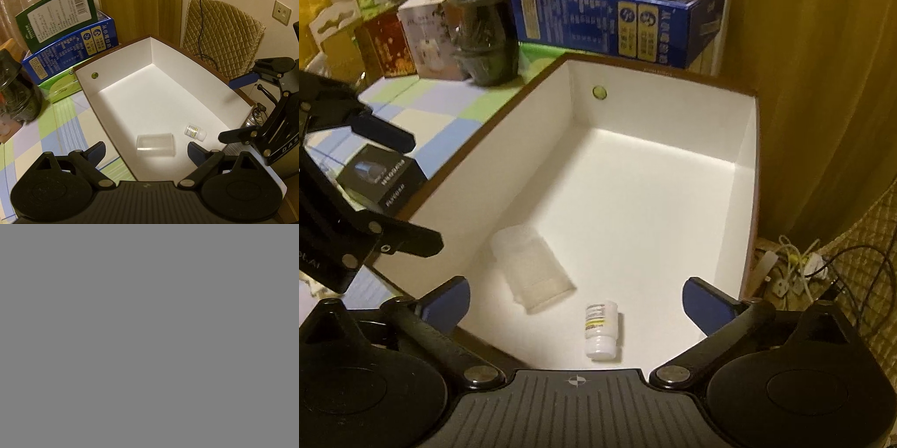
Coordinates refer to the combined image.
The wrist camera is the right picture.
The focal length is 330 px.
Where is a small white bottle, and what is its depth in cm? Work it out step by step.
Location: (600, 330)
Opposite edges: (584, 332), (618, 332)
Size in pixels = 618 − 584 = 34 px
Real size ≈ 2.8 cm
Distance = focal length × real size ÷ size in pixels = 330 × 2.8 ÷ 34 = 27.2 cm
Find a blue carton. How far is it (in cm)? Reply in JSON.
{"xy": [617, 27], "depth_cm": 38.6}
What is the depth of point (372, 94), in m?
0.641
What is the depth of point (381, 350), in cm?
5.7
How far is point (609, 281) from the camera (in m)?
0.310
